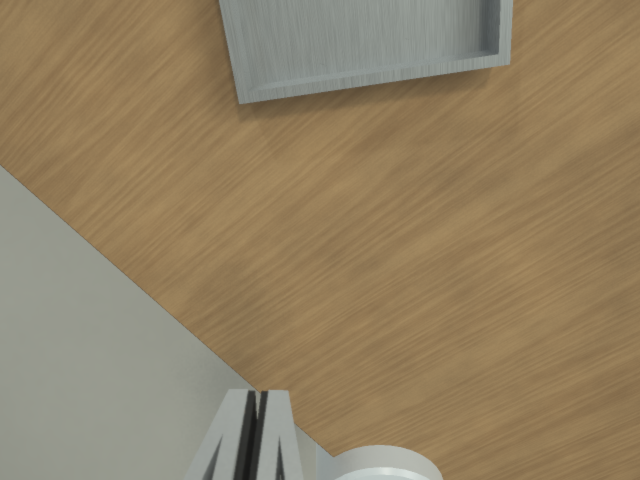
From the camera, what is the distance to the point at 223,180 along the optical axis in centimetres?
24.3

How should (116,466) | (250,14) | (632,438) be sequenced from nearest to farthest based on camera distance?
(250,14) < (632,438) < (116,466)

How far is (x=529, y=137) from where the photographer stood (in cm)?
23.4

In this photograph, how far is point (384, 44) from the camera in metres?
0.21

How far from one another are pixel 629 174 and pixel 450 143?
87 mm

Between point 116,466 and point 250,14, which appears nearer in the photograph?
point 250,14

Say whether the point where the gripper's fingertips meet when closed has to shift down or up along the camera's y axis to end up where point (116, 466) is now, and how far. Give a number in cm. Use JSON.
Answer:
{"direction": "down", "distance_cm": 57.7}

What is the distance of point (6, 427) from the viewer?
121.6 centimetres

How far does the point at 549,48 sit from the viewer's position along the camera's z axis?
21.6cm

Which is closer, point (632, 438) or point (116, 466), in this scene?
point (632, 438)

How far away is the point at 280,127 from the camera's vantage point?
0.23 metres

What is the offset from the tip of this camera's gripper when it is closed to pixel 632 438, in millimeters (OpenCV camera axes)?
(208, 95, 232)

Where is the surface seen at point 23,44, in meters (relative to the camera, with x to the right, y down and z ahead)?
(-0.134, -0.089, 0.213)

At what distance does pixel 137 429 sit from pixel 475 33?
1268 mm

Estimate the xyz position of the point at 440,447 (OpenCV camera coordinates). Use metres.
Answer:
(0.079, 0.137, 0.329)

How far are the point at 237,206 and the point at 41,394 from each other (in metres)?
1.19

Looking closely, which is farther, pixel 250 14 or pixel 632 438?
pixel 632 438

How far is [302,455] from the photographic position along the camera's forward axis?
124.8cm

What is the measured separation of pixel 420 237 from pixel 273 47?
119 millimetres

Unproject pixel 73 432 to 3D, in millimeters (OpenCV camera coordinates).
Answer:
(-636, 496, 1221)

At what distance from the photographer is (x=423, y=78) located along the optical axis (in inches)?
8.72

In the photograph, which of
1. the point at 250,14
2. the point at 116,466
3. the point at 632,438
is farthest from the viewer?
the point at 116,466

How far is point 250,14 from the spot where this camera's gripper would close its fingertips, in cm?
17.2

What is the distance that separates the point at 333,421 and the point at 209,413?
0.96m

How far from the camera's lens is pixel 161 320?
1056 mm

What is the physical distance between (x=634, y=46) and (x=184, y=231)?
0.22m
